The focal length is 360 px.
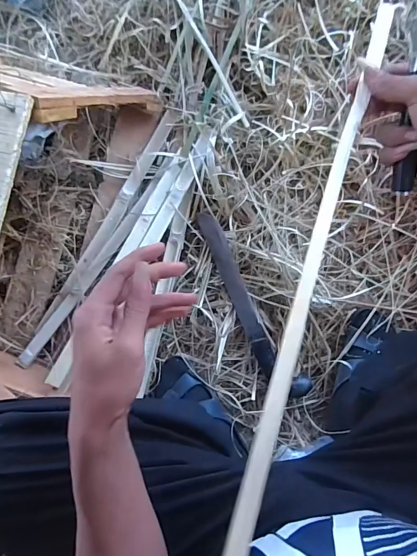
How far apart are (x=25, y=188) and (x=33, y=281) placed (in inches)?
6.79

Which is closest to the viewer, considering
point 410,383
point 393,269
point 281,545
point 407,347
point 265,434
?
point 265,434

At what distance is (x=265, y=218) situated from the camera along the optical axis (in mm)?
645

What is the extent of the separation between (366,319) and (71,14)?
2.816ft

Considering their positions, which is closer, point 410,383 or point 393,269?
point 410,383

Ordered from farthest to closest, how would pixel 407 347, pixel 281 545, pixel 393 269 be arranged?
pixel 393 269 → pixel 407 347 → pixel 281 545

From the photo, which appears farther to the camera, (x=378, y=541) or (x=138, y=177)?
(x=138, y=177)

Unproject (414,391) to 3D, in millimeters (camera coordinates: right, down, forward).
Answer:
(243, 135, 395)

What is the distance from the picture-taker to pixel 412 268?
0.614m

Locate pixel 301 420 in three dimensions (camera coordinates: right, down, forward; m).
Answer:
(0.170, 0.260, 0.619)

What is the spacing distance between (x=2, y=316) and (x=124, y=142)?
16.14 inches

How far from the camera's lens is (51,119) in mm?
465

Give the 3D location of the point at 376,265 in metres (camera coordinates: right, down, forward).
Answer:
(0.305, -0.019, 0.629)

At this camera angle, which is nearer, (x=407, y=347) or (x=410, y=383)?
(x=410, y=383)

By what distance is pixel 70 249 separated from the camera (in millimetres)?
726

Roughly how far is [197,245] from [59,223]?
268mm

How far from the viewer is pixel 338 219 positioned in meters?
0.647

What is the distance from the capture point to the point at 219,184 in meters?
0.677

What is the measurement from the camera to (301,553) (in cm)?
27.0

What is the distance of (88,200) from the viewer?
734 mm

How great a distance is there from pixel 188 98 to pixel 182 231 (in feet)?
0.839

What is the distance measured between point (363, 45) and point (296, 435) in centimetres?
68.7

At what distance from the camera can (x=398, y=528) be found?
260mm
